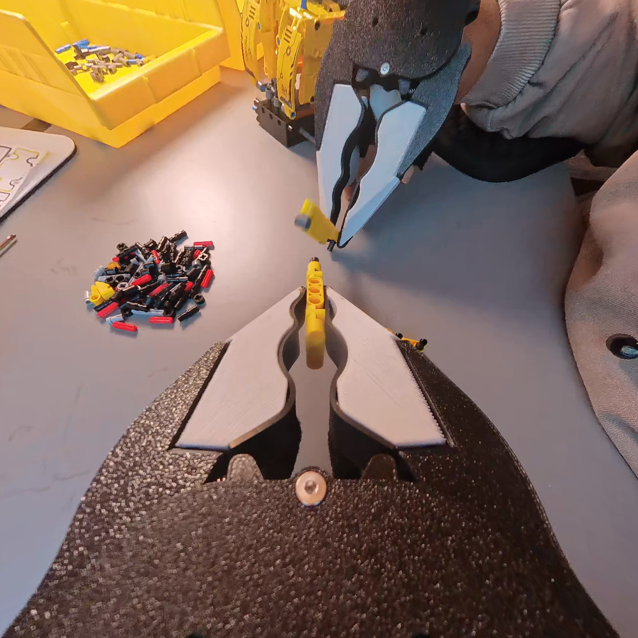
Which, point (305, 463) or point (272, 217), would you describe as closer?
point (305, 463)

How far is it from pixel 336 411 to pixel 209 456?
0.107 ft

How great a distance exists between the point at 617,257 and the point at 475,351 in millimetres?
107

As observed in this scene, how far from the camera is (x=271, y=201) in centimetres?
25.9

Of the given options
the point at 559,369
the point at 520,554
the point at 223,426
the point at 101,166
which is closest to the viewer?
the point at 520,554

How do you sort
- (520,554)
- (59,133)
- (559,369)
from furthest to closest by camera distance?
(59,133) > (559,369) > (520,554)

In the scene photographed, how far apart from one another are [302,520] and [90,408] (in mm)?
184

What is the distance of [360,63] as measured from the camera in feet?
0.558

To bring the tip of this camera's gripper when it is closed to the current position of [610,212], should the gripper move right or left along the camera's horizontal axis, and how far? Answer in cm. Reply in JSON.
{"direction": "right", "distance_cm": 21.5}

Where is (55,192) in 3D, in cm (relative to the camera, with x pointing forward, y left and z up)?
(26.0, 25.6, 12.3)

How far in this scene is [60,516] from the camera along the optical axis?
140 mm

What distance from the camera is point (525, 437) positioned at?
162 mm

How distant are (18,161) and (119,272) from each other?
19.2 centimetres

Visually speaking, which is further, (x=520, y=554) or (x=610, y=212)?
(x=610, y=212)

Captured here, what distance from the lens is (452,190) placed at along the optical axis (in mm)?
271

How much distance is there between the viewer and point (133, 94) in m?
0.266

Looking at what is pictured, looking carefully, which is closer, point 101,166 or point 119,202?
point 119,202

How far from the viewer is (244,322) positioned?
197mm

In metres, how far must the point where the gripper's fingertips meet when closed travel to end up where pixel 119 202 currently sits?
0.237

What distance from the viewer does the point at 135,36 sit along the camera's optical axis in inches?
14.86

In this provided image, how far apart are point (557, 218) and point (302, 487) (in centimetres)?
33.0

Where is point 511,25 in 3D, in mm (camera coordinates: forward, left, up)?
(210, -151, 231)

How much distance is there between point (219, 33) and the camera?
1.052 ft

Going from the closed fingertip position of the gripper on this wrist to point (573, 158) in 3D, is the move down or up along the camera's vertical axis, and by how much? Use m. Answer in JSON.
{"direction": "up", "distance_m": 0.161}

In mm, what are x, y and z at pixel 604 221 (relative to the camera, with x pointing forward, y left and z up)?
(200, -213, 73)

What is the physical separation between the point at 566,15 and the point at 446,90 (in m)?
0.150

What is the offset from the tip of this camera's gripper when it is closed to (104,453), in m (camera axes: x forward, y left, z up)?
(0.002, 0.124, -0.092)
